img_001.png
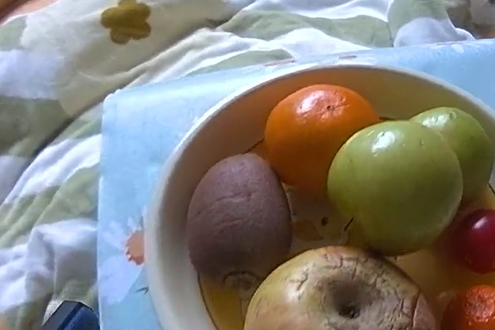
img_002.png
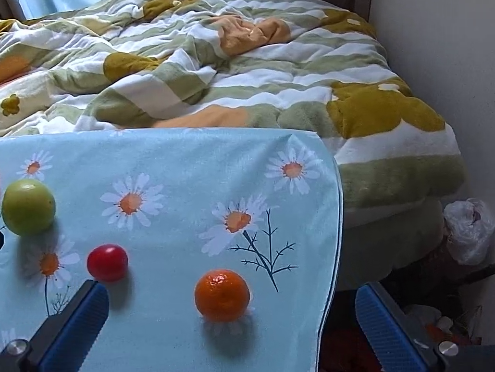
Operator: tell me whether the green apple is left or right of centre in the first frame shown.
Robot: Right
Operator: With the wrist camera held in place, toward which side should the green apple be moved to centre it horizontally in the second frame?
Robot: Right
